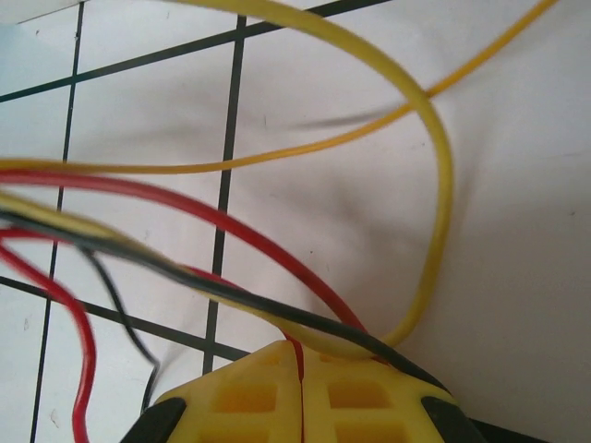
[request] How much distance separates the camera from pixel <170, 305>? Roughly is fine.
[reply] About 12 cm from the camera.
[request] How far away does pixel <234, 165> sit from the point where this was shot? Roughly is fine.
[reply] Roughly 11 cm from the viewpoint.
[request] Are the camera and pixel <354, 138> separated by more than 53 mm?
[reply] yes
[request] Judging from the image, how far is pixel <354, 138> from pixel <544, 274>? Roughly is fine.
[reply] Straight line: 5 cm.
